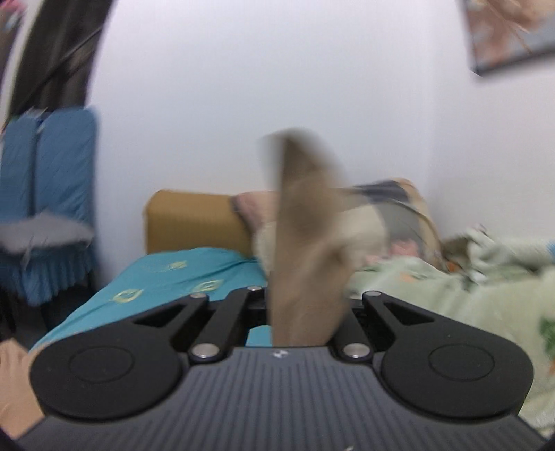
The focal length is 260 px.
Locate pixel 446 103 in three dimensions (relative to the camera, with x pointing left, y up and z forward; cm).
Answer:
(-69.7, 46.0, 86.0)

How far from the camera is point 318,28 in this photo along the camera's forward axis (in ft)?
2.831

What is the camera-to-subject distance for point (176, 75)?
85.9cm

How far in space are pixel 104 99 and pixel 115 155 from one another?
273mm

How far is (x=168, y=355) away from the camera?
53 millimetres

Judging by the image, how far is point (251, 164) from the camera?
3.081 ft

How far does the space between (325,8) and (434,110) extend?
2.156 ft

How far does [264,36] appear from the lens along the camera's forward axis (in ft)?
2.809

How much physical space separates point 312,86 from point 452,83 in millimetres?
606

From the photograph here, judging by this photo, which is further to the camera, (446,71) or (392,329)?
(446,71)

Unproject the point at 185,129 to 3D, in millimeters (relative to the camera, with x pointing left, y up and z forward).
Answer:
(369, 317, 900)

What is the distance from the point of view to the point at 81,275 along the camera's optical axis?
0.800 meters

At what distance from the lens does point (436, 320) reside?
0.065 metres

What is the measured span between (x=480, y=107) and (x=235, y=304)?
1.021m

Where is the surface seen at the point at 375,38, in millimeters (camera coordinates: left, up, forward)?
(-408, 760, 884)

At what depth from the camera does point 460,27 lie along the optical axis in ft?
2.170

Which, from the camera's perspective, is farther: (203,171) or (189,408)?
(203,171)

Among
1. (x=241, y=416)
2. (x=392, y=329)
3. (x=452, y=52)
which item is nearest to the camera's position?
(x=241, y=416)

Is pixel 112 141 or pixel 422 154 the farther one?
pixel 422 154

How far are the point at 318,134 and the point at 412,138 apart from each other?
426 millimetres

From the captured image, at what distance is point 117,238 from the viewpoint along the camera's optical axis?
95.1cm

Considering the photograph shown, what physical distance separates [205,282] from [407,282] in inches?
18.43

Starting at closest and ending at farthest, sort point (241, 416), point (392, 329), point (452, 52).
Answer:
point (241, 416) < point (392, 329) < point (452, 52)
